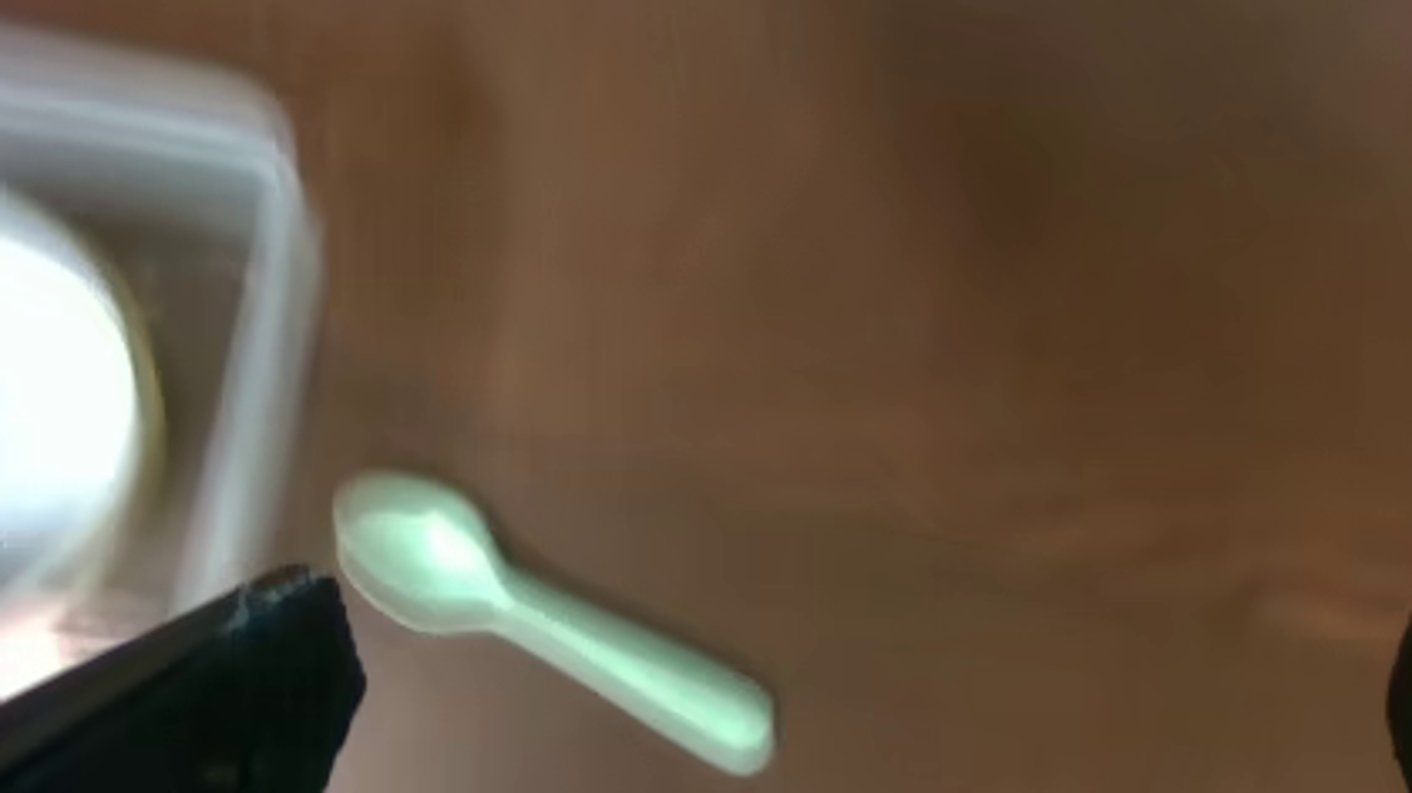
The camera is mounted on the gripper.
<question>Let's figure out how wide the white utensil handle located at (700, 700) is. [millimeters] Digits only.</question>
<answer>27</answer>
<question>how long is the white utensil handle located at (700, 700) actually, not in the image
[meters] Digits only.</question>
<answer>0.099</answer>
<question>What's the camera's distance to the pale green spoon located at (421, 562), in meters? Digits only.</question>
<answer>0.349</answer>
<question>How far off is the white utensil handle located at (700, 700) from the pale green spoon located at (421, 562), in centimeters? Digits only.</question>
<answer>10.3</answer>
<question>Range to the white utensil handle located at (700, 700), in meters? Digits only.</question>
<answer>0.368</answer>
